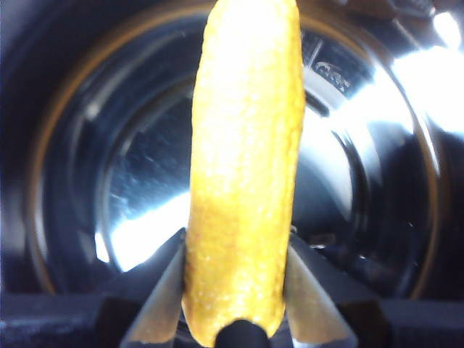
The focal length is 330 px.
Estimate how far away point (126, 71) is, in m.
0.148
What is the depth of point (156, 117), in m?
0.172
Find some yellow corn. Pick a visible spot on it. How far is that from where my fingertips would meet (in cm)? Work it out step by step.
Where the fingertips would meet: pixel (237, 236), depth ≈ 13.4 cm
Yellow corn: pixel (243, 182), depth ≈ 9.3 cm
Ahead = object depth - fingertip depth = 9.3 - 13.4 = -4.1 cm
Right of the fingertips ≈ 0.2 cm
Down from the fingertips ≈ -2.3 cm
Distance = √(ahead² + right² + down²) = √((-4.1)² + 0.2² + (-2.3)²) = 4.7 cm
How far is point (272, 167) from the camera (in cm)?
9.5
